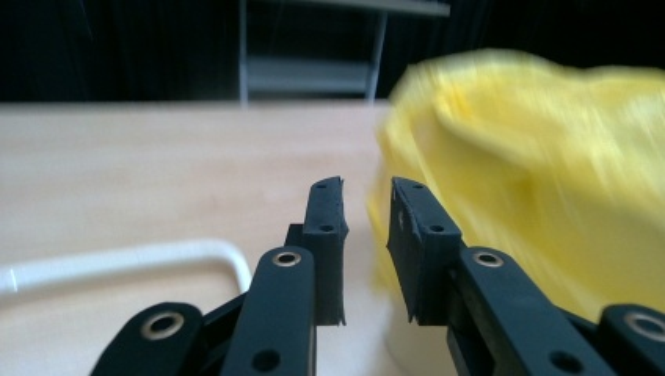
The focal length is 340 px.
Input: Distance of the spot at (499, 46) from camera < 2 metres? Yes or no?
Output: Yes.
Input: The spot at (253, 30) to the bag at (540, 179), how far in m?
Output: 1.965 metres.
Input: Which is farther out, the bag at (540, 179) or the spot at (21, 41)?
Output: The spot at (21, 41).
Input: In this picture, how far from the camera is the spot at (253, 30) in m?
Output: 1.823 metres.
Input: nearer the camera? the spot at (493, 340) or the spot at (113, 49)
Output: The spot at (493, 340).
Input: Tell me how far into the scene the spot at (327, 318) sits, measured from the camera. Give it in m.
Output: 0.081 metres.
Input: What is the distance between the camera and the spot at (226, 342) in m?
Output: 0.063 metres.
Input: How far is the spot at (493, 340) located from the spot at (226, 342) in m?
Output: 0.047 metres.
